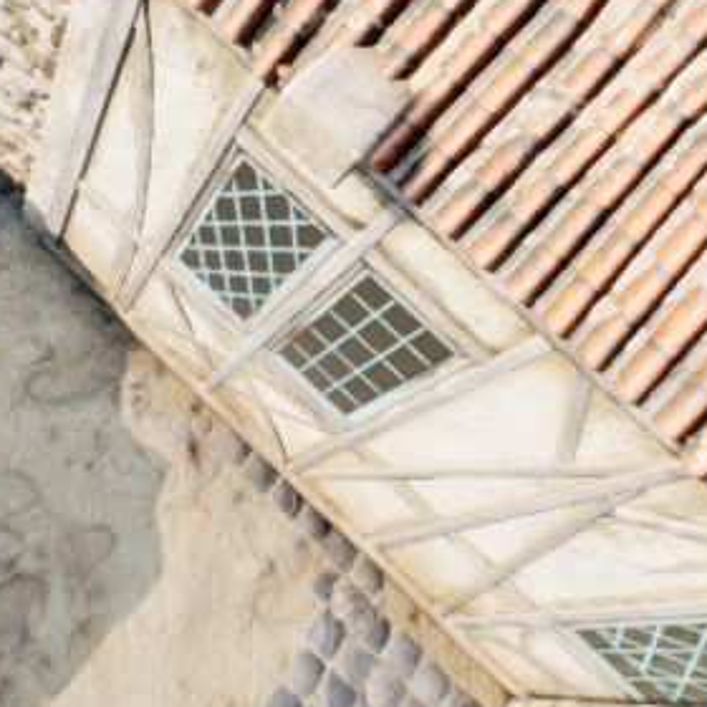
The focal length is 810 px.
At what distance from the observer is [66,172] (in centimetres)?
453

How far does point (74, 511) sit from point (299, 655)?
1.67 meters

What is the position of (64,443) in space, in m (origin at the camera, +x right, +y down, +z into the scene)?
(-1.86, 0.55, 5.13)

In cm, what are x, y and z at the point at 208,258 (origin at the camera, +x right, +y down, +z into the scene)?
(-82, -54, 440)

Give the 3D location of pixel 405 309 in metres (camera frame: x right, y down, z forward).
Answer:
(0.22, -0.23, 3.78)

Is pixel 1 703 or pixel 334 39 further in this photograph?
pixel 1 703

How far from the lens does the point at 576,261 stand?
3182 millimetres

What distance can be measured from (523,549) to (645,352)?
1.76 meters

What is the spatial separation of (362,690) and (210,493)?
1523 mm

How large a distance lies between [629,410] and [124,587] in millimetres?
3205

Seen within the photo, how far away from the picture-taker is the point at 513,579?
16.4ft

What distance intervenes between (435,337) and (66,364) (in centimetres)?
271

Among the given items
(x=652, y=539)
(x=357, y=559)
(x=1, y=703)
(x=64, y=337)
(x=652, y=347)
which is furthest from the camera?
(x=357, y=559)

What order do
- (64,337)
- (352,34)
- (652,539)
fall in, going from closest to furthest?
1. (352,34)
2. (652,539)
3. (64,337)

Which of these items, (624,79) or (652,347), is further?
(652,347)

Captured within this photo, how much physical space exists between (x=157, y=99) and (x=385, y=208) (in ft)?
4.10

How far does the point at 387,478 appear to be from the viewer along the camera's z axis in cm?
495

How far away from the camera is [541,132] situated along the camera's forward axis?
301 centimetres

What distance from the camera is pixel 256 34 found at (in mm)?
3000

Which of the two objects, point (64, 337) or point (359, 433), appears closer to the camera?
point (359, 433)

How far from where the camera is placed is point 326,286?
3.92m

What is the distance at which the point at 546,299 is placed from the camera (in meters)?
3.23

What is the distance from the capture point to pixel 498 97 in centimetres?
298
